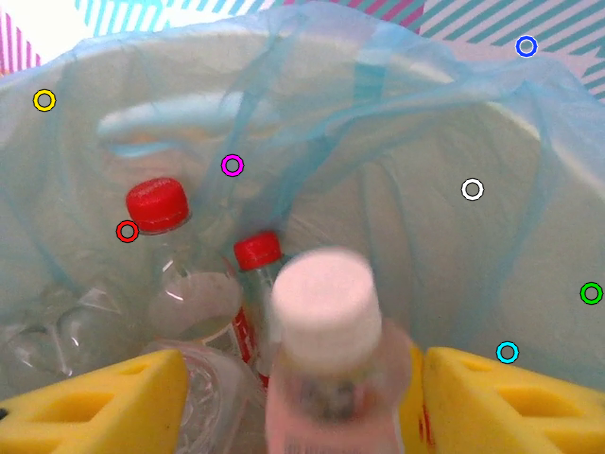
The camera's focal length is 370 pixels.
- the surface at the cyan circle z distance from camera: 12.8 cm
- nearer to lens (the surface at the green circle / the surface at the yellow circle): the surface at the green circle
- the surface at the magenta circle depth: 19.6 cm
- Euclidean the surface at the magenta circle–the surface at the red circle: 6.9 cm
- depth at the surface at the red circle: 20.4 cm
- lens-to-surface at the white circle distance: 12.2 cm
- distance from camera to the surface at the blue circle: 19.2 cm
